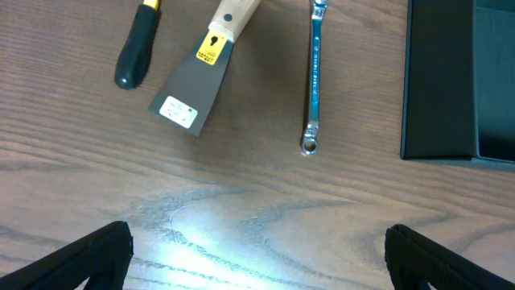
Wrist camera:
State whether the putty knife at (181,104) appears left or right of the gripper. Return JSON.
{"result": "left"}

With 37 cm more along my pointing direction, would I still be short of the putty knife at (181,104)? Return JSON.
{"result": false}

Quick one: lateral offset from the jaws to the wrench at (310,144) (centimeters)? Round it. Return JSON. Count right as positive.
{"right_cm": 5}

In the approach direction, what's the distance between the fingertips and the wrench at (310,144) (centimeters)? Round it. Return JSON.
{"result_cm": 15}

